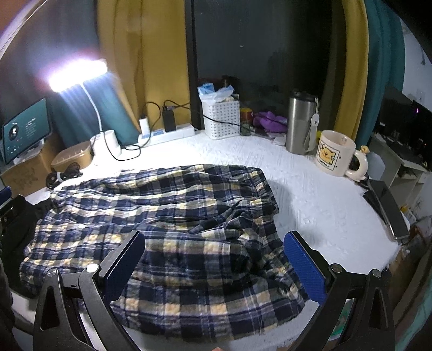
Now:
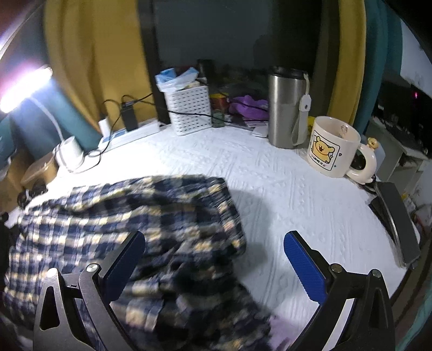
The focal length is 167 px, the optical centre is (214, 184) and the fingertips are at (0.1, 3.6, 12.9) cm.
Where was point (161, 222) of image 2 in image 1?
[214, 195]
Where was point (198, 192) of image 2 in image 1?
[242, 176]
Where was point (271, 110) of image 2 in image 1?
[290, 124]
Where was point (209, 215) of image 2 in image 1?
[250, 191]
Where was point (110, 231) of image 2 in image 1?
[168, 202]
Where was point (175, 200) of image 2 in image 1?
[225, 180]
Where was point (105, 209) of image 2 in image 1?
[158, 187]
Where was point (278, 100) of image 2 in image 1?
[295, 117]
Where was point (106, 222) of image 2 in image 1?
[161, 196]
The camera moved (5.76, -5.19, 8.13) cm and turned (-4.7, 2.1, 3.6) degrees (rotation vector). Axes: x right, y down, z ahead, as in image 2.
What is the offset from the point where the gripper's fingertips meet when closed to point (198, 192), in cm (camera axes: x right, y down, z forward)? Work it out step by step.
Same point in image 1: (242, 176)
Lens distortion: small
Corrected for the turn = (242, 176) rotated by (4.7, -2.1, -3.6) degrees = (235, 161)
Disparity in x = 235 - 198 = 37 px
Pixels from centre = 235 - 214 = 21 px
Depth = (focal length × move right - pixels from centre × move ahead) / disparity = (167 × 5.76 - 21 × 8.13) / 37 = (961.92 - 170.73) / 37 = 791.19 / 37 = 21.4 cm
Right of the camera = (x - centre x) × depth / focal length = (198 - 214) × 21.4 / 167 = -2.1 cm
Down from the camera = (y - centre y) × depth / focal length = (192 - 184) × 21.4 / 167 = 1.0 cm
From the fingertips = (right, down, depth) - fingertips = (-2.1, 1.0, 21.4) - (0.1, 3.6, 12.9) = (-2.2, -2.6, 8.5) cm
Would closing now pinch that exact spot? no
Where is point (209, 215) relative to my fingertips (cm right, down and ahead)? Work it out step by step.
Same point in image 1: (250, 191)
Lens distortion: small
Corrected for the turn = (250, 191) rotated by (4.7, -2.1, -3.6) degrees = (244, 175)
Disparity in y = 175 - 215 = -40 px
Pixels from centre = 175 - 184 = -9 px
Depth = (focal length × move down - pixels from centre × move ahead) / disparity = (167 × (-5.19) - (-9) × 8.13) / (-40) = (-866.73 - (-73.17)) / (-40) = -793.56 / (-40) = 19.8 cm
Right of the camera = (x - centre x) × depth / focal length = (209 - 214) × 19.8 / 167 = -0.6 cm
Down from the camera = (y - centre y) × depth / focal length = (215 - 184) × 19.8 / 167 = 3.7 cm
From the fingertips = (right, down, depth) - fingertips = (-0.6, 3.7, 19.8) - (0.1, 3.6, 12.9) = (-0.7, 0.1, 6.9) cm
Would closing now pinch that exact spot? no
